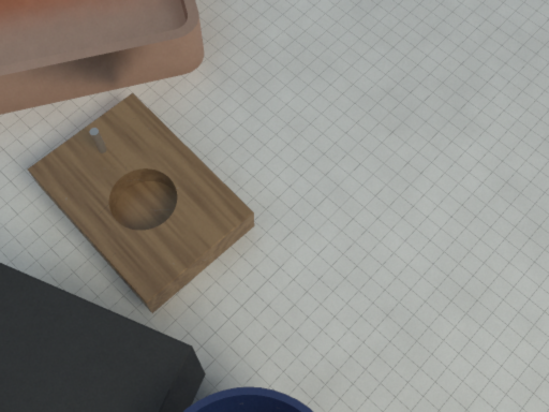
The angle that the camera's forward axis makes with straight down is 24°.
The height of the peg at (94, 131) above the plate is 2.0 centimetres.
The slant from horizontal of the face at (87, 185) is 0°.
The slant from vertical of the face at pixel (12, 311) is 90°.
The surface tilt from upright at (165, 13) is 90°.
